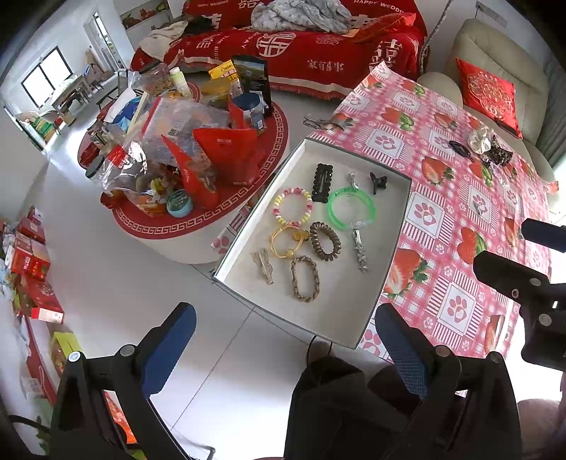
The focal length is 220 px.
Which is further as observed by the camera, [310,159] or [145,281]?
[145,281]

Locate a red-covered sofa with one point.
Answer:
(318,52)

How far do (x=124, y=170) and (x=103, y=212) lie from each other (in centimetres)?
105.7

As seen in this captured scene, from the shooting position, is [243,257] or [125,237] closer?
[243,257]

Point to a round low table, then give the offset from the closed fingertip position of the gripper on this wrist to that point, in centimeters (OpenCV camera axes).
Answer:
(198, 226), offset (-24.5, -7.9, 45.1)

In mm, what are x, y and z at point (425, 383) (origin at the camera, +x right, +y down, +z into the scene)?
(50, 51, 54)

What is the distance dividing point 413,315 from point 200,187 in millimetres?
522

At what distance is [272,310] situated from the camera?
11.40 inches

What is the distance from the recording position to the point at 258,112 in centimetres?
61.0

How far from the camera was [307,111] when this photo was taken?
116.8cm

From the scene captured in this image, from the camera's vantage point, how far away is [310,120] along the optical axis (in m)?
0.452

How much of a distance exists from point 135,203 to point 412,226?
0.677m

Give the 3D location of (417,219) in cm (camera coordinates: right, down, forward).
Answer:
(22.9, -3.9, 32.6)

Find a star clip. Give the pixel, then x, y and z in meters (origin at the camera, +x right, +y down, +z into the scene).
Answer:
(359, 249), at (0.108, 0.011, 0.307)

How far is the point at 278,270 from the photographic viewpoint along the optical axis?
31.0 centimetres

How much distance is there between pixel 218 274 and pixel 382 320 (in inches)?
9.32

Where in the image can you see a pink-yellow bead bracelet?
(293, 211)

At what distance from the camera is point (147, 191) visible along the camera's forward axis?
510 millimetres

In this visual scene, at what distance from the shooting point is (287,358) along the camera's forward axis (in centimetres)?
76.3

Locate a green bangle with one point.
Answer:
(350, 209)

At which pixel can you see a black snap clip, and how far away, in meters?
[322,181], 0.352 meters

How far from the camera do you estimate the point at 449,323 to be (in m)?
0.260

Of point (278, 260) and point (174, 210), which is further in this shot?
point (174, 210)
